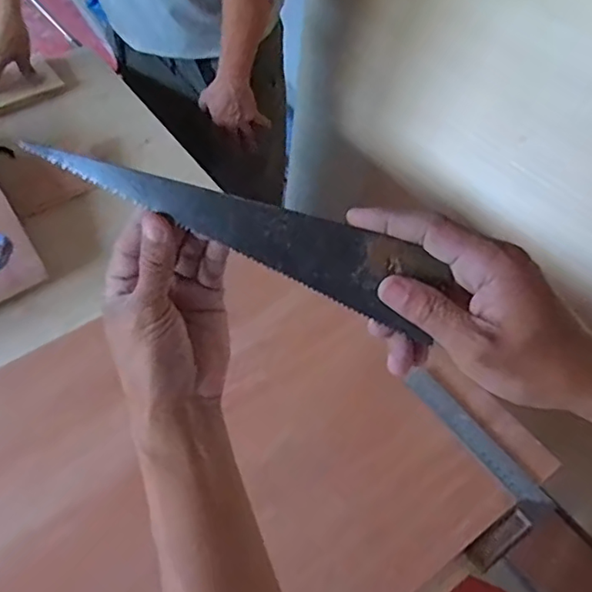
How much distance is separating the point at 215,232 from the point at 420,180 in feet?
3.341

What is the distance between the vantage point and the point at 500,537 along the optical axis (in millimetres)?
593

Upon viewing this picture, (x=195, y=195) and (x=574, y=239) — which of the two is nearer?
(x=195, y=195)

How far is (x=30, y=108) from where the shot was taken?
3.392 feet

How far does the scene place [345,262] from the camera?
1.025 ft

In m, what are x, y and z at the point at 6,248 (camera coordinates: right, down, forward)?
(-0.403, -0.067, 0.780)

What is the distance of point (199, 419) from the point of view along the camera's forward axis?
342mm

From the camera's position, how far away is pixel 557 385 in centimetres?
28.6

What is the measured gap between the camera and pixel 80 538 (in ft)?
2.134

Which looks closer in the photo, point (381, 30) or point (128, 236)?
point (128, 236)

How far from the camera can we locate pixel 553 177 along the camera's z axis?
1.003 meters

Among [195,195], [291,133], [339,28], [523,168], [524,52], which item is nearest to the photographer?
[195,195]

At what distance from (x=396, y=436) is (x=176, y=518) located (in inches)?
14.91

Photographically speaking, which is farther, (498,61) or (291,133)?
(291,133)

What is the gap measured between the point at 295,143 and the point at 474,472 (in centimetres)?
108.2

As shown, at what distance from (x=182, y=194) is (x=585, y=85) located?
831mm

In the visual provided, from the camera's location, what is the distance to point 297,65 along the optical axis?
1.387m

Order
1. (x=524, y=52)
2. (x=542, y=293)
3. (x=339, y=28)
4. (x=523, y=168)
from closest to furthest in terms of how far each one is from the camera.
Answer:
(x=542, y=293), (x=524, y=52), (x=523, y=168), (x=339, y=28)

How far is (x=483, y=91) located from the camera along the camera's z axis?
1052 millimetres

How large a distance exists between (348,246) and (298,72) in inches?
47.59

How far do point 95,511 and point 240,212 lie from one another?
0.499 meters

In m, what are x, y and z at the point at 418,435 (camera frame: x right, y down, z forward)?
(0.139, 0.157, 0.655)

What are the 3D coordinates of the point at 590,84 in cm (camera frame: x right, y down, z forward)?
(46.4, -33.4, 89.1)
